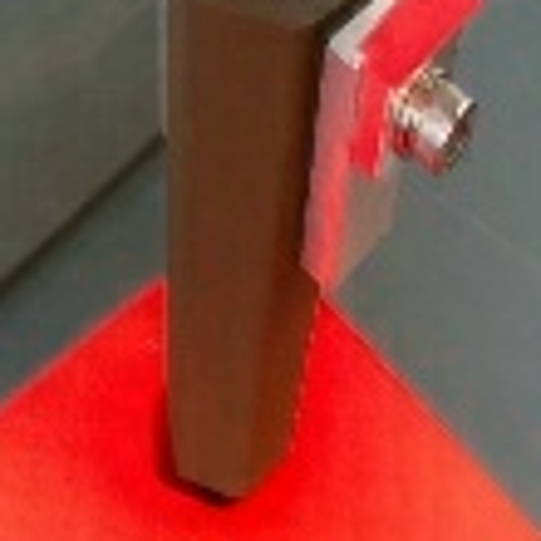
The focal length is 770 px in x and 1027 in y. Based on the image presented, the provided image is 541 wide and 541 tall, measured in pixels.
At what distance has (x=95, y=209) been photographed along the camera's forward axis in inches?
12.09

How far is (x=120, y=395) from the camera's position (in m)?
0.202

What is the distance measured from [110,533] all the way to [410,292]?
0.142 m

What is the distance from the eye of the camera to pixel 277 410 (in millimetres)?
174

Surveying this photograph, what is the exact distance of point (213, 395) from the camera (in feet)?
0.558

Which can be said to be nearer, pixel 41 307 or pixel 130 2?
pixel 41 307

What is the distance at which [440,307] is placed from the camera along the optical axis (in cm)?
28.0

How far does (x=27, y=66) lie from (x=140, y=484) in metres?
0.154

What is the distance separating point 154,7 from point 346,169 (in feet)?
0.697

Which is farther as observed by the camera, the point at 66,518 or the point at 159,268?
the point at 159,268

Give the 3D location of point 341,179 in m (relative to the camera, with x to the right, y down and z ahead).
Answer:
(0.012, -0.011, 0.131)

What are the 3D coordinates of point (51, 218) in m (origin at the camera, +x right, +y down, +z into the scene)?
(-0.084, -0.015, 0.293)

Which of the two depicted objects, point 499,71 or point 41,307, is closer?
point 41,307

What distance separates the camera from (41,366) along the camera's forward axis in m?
0.268

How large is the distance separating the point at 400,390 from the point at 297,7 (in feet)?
0.332

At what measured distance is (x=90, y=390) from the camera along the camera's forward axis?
20.3 centimetres

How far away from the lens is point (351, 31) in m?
0.120

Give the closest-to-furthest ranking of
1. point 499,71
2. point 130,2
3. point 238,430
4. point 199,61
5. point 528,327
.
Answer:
point 199,61 < point 238,430 < point 528,327 < point 130,2 < point 499,71

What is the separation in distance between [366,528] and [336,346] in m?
0.041

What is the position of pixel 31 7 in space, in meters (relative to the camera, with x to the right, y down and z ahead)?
(-0.091, -0.075, 0.292)

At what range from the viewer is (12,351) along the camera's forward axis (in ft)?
0.893

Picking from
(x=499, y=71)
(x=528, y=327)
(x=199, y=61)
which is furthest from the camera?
(x=499, y=71)

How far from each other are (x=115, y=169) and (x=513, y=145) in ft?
0.532
